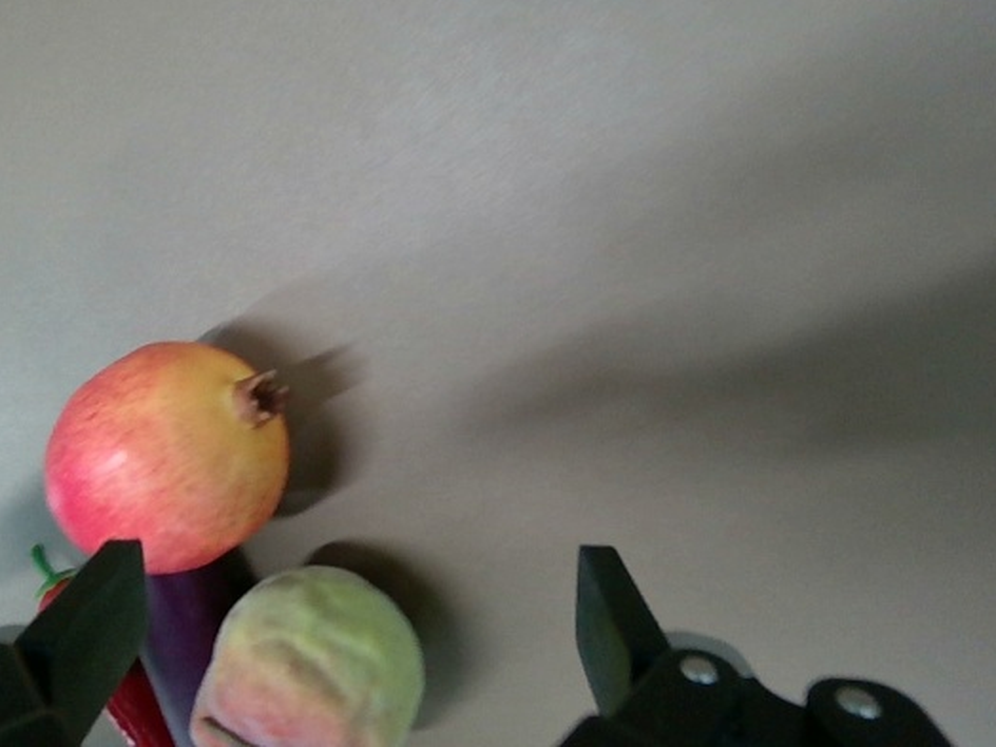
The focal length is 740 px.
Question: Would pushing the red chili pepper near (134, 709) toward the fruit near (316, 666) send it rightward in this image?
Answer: Yes.

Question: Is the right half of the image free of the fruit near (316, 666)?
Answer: Yes.

